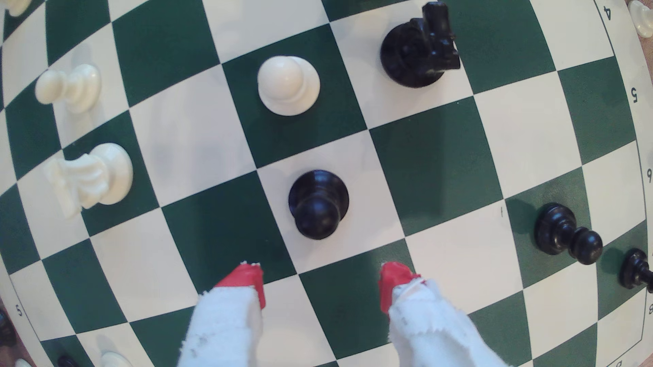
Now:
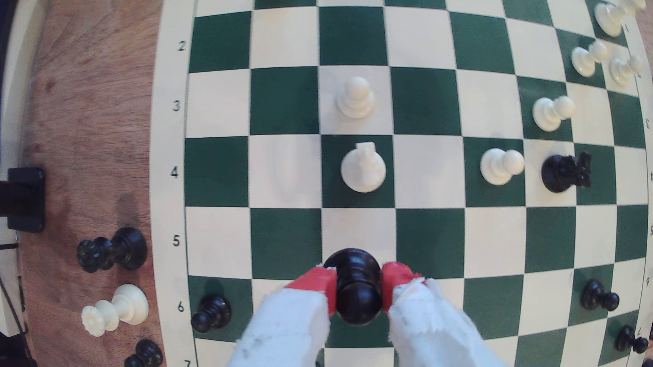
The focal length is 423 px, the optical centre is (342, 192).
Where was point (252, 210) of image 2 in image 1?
[49, 262]
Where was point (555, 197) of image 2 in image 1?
[426, 94]
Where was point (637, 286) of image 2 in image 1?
[636, 184]
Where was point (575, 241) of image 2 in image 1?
[492, 154]
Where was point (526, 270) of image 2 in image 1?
[412, 230]
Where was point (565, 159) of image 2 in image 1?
[405, 28]
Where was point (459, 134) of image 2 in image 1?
[216, 61]
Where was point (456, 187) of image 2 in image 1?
[235, 143]
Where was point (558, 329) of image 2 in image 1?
[513, 294]
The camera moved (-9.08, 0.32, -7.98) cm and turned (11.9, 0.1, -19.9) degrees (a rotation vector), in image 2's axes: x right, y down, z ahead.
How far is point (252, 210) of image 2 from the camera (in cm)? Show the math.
Match in image 1: (49, 262)
Lens distortion: too large to triangulate
Depth ≈ 21.2 cm
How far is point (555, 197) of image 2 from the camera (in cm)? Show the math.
Match in image 1: (426, 94)
Lens distortion: too large to triangulate
Depth ≈ 21.3 cm
